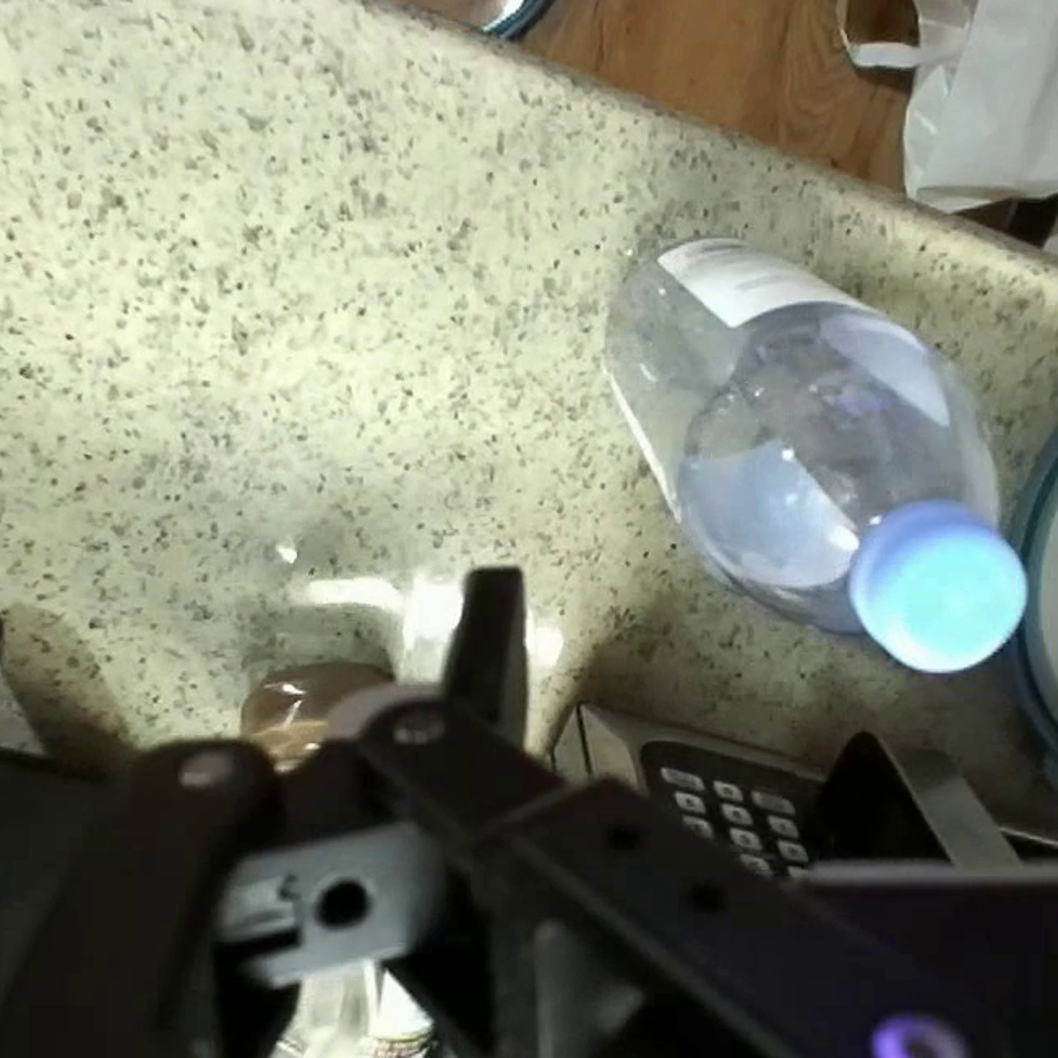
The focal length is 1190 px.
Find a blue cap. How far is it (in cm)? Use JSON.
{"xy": [940, 591], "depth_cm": 23.0}
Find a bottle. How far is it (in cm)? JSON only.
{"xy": [802, 421], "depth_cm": 27.4}
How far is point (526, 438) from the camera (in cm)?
46.6
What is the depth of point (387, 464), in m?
0.461
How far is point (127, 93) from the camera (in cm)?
40.3
